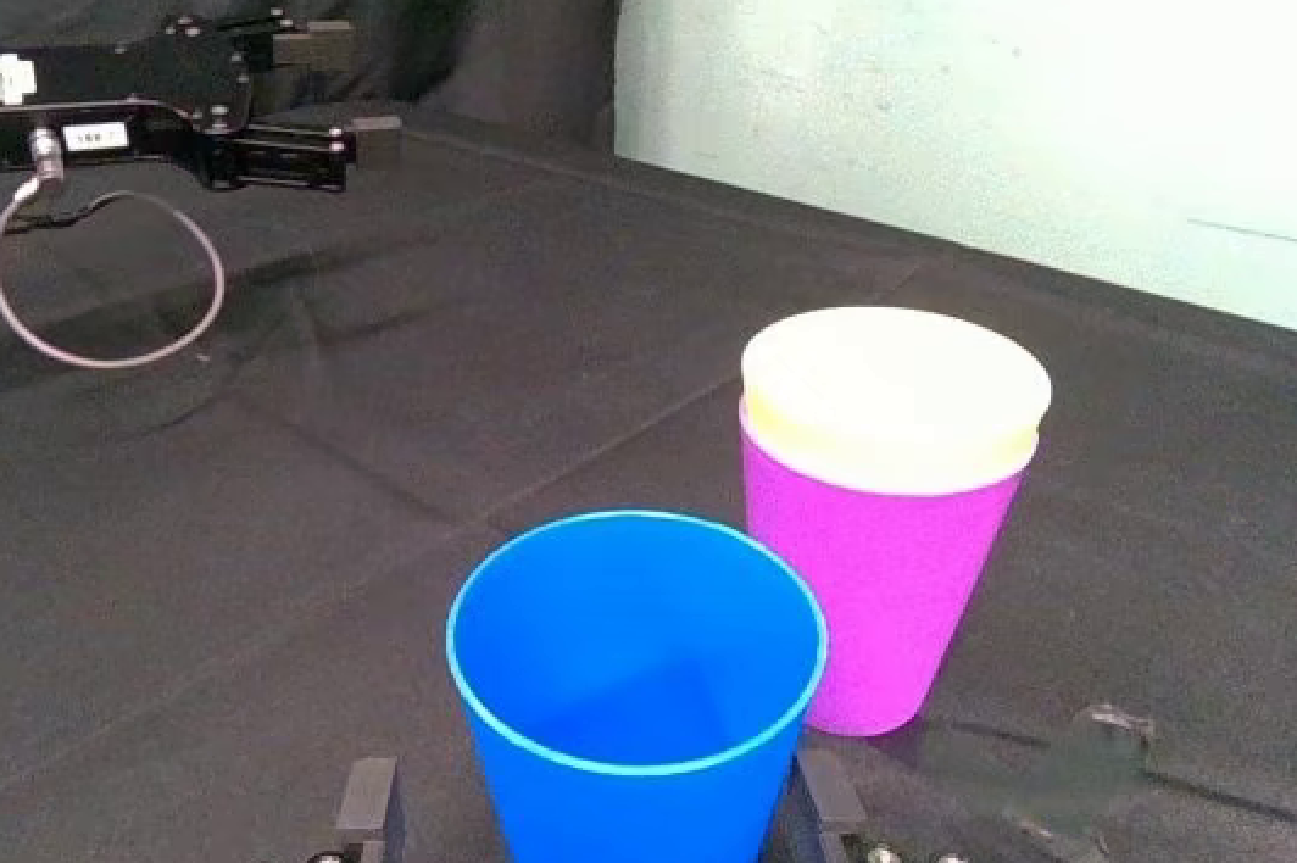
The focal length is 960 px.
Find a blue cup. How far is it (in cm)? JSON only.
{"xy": [639, 652], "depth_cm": 20.3}
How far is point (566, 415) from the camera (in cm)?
38.4
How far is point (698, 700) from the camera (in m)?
0.203
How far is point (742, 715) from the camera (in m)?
0.193
